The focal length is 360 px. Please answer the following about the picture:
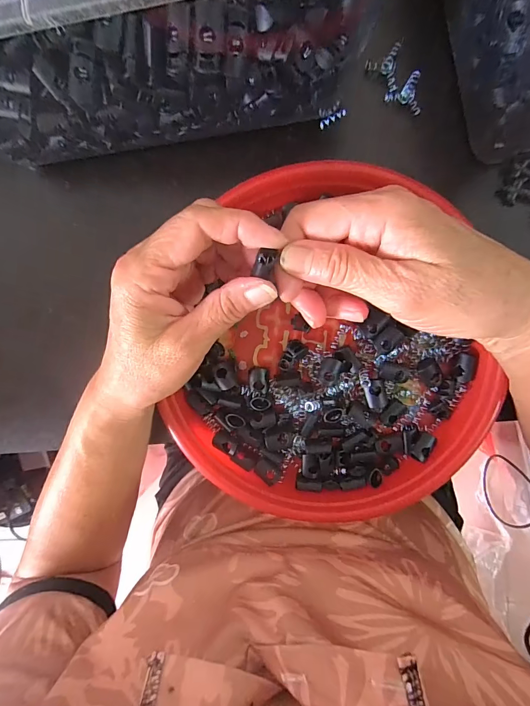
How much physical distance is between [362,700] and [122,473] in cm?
19.1

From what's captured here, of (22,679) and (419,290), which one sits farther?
(22,679)

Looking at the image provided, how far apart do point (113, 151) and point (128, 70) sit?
84 mm

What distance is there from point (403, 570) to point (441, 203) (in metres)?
0.24

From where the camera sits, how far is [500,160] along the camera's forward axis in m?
0.24

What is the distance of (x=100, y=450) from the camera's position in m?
0.23

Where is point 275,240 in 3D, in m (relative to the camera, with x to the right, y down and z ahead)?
(0.005, -0.053, 0.168)

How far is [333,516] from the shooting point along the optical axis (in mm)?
261

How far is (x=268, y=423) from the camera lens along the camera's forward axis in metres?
0.26

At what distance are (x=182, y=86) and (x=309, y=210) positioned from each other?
0.11 metres

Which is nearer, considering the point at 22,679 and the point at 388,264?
the point at 388,264

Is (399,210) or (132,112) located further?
(132,112)

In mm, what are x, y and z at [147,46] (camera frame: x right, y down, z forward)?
(-59, -153, 177)

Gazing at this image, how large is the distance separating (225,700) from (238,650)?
3.2 cm

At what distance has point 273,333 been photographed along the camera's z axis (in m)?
0.27

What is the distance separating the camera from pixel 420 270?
0.490ft

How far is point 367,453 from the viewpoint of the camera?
10.11 inches

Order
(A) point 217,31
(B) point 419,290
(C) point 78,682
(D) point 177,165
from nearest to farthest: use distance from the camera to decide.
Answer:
1. (B) point 419,290
2. (A) point 217,31
3. (C) point 78,682
4. (D) point 177,165

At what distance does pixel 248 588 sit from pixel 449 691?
0.12 meters

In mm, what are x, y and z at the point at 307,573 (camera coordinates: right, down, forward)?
(28, 144, 232)

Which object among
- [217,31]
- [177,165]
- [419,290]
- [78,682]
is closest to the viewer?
[419,290]

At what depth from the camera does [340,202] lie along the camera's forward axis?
0.16m

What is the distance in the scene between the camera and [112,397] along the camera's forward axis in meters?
0.20
